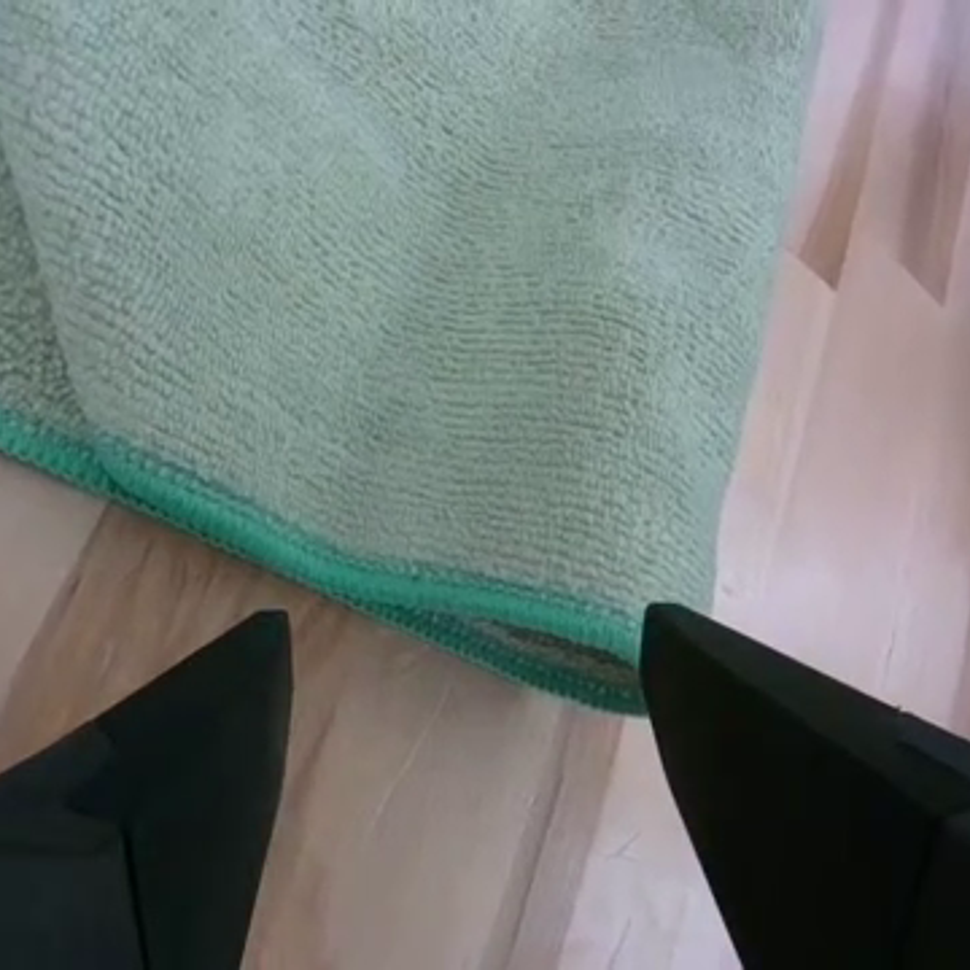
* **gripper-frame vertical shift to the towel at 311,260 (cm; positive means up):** 4.3
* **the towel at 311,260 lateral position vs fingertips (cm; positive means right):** -2.2
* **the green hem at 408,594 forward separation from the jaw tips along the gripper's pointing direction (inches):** 0.8
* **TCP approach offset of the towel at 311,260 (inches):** 1.9
